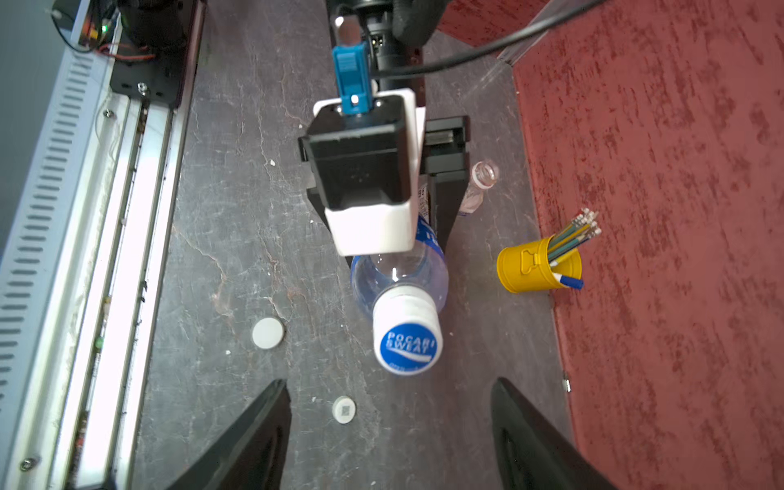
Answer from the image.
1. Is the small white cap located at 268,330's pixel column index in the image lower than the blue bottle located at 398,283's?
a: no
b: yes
b
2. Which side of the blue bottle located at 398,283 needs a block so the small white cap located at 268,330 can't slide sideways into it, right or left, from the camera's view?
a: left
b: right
a
